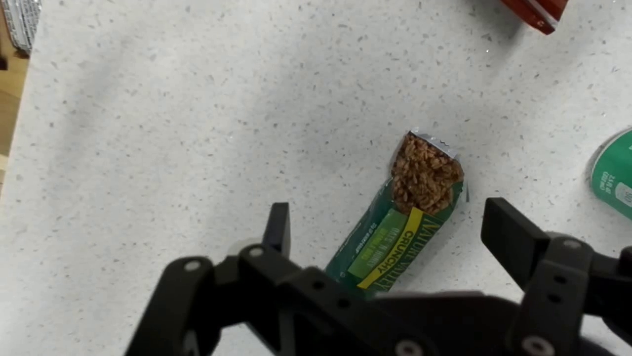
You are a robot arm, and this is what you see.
- camera depth of the spot at x=617, y=99: 21.4 cm.
- foreground pick, the granola bar located at x=395, y=237 vs the spot at x=164, y=15: The spot at x=164, y=15.
- real distance the granola bar located at x=395, y=237 to the spot at x=380, y=87: 8.9 cm.
- sensor-to-spot at x=133, y=159 distance: 21.3 cm.
- distance between the spot at x=171, y=29 and the spot at x=362, y=119: 11.2 cm.
- the spot at x=380, y=87 observed depth: 20.3 cm.
- camera-to-spot at x=580, y=73 distance: 20.6 cm.
- real distance the spot at x=580, y=73 to the spot at x=164, y=15: 22.9 cm.
